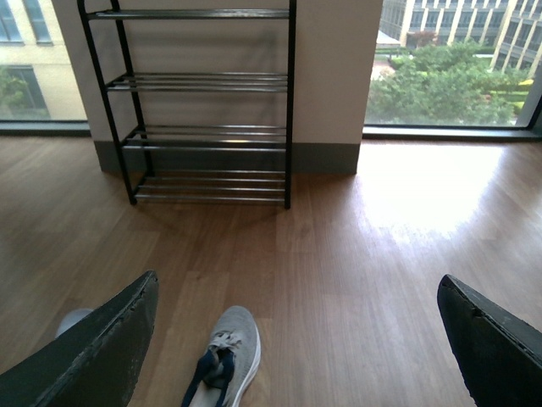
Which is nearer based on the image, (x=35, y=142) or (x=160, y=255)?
(x=160, y=255)

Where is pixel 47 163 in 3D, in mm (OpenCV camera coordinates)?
(-869, -171, 1295)

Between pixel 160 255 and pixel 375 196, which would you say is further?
pixel 375 196

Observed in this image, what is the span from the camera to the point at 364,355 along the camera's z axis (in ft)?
2.054

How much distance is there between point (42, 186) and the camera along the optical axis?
1.152 metres

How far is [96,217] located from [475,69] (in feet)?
5.116

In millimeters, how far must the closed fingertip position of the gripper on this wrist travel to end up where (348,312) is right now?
656

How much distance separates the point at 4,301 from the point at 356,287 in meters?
0.777

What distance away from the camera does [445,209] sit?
1028mm

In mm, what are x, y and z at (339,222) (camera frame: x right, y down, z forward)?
(194, 43, 967)

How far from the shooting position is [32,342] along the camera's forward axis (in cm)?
64.5

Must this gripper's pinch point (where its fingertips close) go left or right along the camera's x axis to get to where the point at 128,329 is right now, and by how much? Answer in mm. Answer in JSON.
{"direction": "left", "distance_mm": 42}

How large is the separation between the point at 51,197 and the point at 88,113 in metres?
0.312

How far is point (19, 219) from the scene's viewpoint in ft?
3.227

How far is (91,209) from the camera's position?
1029 millimetres

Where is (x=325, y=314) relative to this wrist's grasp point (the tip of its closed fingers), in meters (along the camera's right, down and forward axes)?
(0.105, 0.200, 0.602)

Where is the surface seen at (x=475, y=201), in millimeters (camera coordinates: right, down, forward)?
(650, -19, 1066)

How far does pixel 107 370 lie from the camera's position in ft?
0.238

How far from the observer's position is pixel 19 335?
65.8cm

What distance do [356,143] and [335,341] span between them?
2.380 ft

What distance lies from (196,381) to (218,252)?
36.0 cm

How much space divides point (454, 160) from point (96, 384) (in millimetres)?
1474

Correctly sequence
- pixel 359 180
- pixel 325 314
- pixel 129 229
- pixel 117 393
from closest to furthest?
1. pixel 117 393
2. pixel 325 314
3. pixel 129 229
4. pixel 359 180

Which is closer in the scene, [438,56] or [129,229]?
[129,229]

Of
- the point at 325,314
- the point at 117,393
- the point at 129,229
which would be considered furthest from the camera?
the point at 129,229

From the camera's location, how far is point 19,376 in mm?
60

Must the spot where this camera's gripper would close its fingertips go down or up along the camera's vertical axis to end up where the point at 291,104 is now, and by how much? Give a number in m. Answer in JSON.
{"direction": "up", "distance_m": 0.303}
